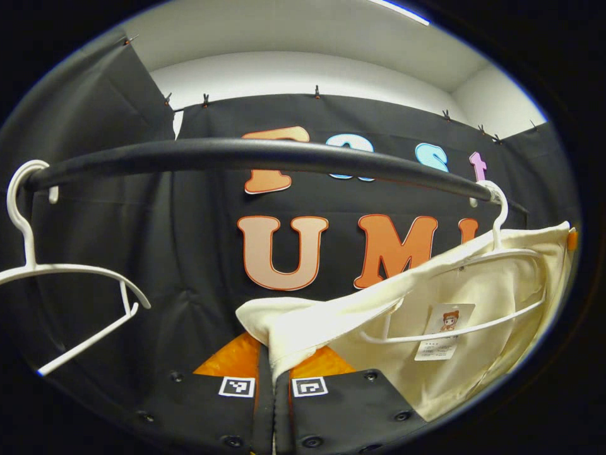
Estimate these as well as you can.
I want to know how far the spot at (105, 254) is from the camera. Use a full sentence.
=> Measured from the camera, the spot at (105, 254) is 34.5 cm away.
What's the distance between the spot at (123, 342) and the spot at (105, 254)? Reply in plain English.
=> Straight-line distance, the spot at (123, 342) to the spot at (105, 254): 34.2 cm.
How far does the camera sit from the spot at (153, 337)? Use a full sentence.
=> The spot at (153, 337) is at a depth of 47.2 cm.
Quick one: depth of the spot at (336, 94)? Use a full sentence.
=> The spot at (336, 94) appears at a camera distance of 87.7 cm.
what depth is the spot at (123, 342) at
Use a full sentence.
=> The spot at (123, 342) lies at roughly 33.6 cm from the camera.
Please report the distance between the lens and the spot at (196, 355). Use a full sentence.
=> The camera is separated from the spot at (196, 355) by 61.8 cm.
